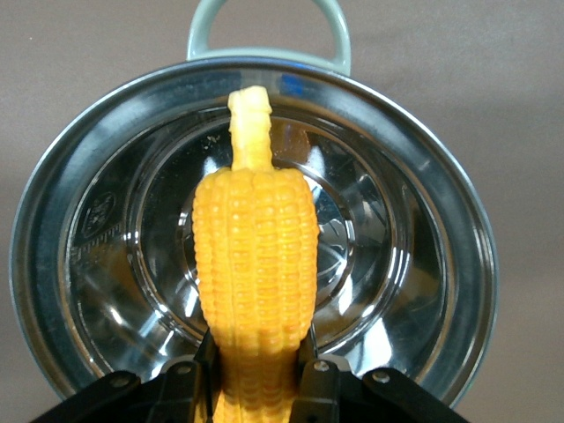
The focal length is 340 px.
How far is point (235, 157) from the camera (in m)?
0.14
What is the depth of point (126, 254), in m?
0.23
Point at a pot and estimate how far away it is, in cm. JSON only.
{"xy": [441, 292], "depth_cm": 18.1}
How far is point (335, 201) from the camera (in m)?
0.26
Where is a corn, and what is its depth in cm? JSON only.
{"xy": [256, 282], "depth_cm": 12.4}
